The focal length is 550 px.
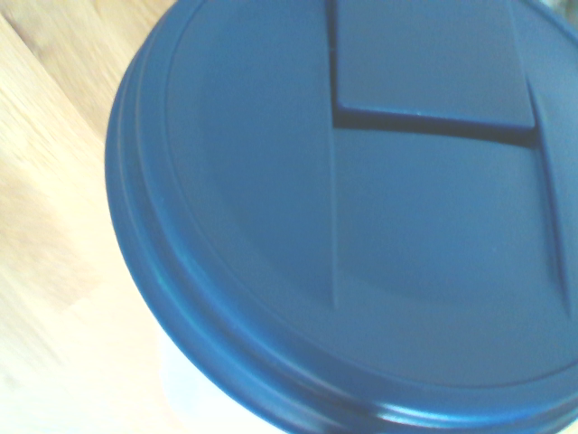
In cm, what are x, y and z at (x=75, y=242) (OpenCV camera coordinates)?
(-15.2, 2.2, 39.1)

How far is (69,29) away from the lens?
0.358 m

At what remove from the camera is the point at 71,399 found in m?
0.410

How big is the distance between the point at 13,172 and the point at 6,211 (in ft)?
0.088

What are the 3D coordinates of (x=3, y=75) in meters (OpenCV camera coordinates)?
(-0.182, -0.087, 0.351)

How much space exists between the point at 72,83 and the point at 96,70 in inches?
0.68

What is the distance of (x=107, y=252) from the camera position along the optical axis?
15.82 inches

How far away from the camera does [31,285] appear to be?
15.16 inches

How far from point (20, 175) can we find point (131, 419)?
202 mm

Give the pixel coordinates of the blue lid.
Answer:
(361, 226)

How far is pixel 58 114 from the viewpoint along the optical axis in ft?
1.204

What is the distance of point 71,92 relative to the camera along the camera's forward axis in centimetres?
36.7

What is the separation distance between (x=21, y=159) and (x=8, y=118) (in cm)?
2.7

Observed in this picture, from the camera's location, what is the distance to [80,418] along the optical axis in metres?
0.415

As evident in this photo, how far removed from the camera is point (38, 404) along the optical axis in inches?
15.90
